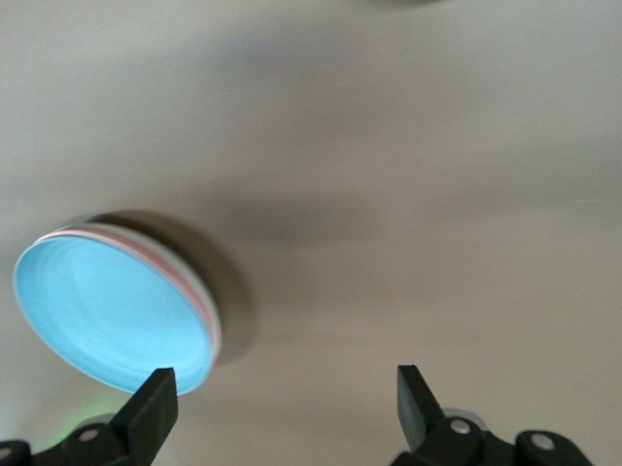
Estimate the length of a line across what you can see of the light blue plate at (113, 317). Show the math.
Physical span ~ 19.2 cm
Edge pixels: (18, 260), (207, 373)
Apparent span = sqrt((207 - 18)**2 + (373 - 260)**2) = 220 px
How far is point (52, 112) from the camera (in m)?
0.30
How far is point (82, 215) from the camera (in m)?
0.35
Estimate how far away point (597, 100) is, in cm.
21.2
